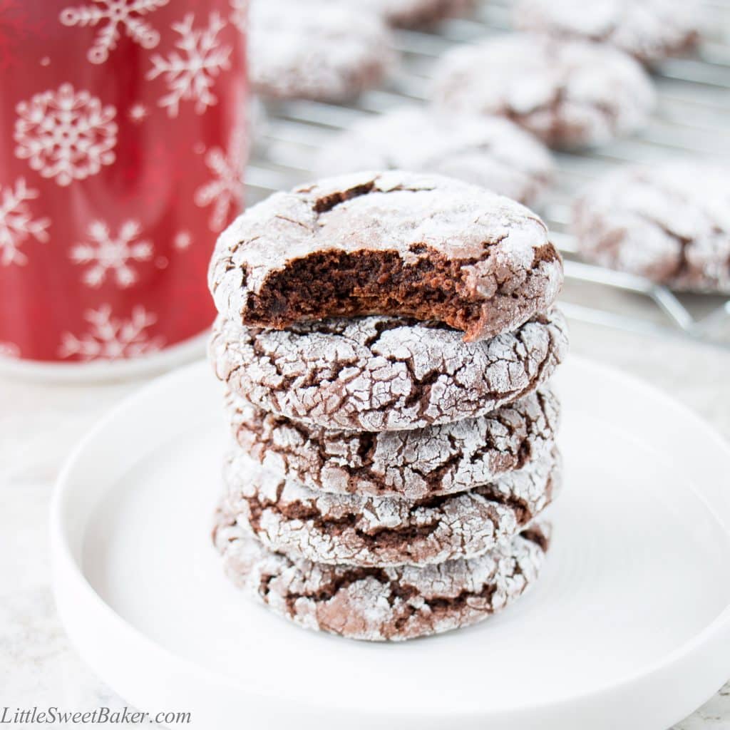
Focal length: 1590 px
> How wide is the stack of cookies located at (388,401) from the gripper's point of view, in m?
I'd estimate 0.056m.
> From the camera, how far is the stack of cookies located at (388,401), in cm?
Approximately 26.0cm.
